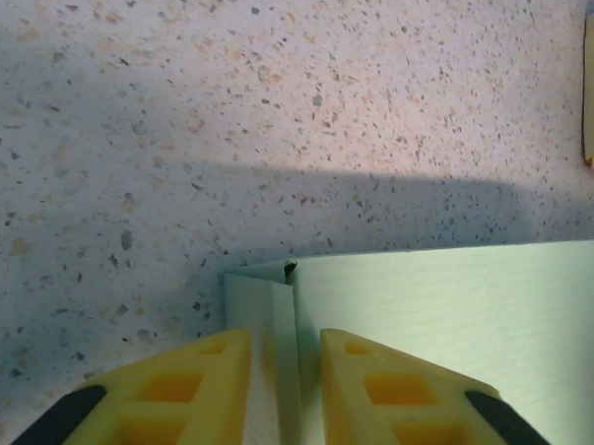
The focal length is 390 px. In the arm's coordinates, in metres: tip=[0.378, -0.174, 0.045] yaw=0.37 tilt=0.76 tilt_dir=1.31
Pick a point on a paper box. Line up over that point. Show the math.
Paper box: at (436, 317)
Going straight down, the gripper lands at: (283, 349)
Offset right in the picture ≈ 0.050 m
Offset up in the picture ≈ 0.005 m
Picture right, in the arm's axes = (cos(yaw), sin(yaw)) = (cos(0.37), sin(0.37)) = (0.932, 0.362)
Picture up, in the arm's axes = (-sin(yaw), cos(yaw)) = (-0.362, 0.932)
Move = offset right * picture right + offset up * picture up = 0.050 * (0.932, 0.362) + 0.005 * (-0.362, 0.932) = (0.045, 0.023) m
Target = tip + move = (0.378, -0.174) + (0.045, 0.023) = (0.423, -0.151) m
Length of the move = sqrt(0.045^2 + 0.023^2) = 0.051 m
Already lined up (within 0.02 m)? 0.051 >= 0.02, so no
